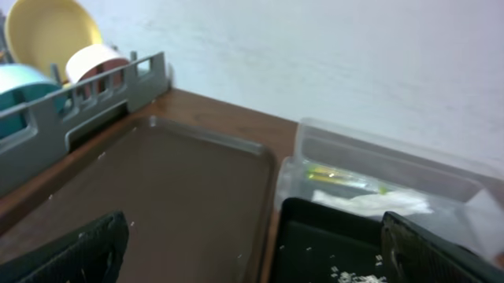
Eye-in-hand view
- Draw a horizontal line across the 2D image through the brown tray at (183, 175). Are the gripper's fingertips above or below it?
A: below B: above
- A
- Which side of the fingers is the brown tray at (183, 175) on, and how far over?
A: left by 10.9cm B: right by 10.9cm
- A
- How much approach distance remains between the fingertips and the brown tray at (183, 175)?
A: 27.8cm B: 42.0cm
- A
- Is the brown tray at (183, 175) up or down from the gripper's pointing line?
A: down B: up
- A
